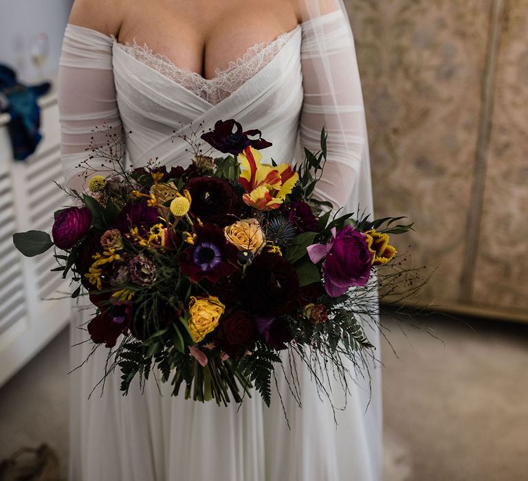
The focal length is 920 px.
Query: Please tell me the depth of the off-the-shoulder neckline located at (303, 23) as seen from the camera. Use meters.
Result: Approximately 1.37 m.
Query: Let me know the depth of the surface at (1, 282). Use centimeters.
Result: I'd estimate 204 cm.
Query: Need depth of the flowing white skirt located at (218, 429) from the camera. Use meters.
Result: 1.31 m, roughly.
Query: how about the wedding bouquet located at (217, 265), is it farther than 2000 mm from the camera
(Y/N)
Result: N
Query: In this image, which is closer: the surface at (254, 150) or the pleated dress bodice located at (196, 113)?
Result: Looks like the surface at (254, 150).
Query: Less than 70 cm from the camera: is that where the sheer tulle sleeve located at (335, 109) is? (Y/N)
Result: N
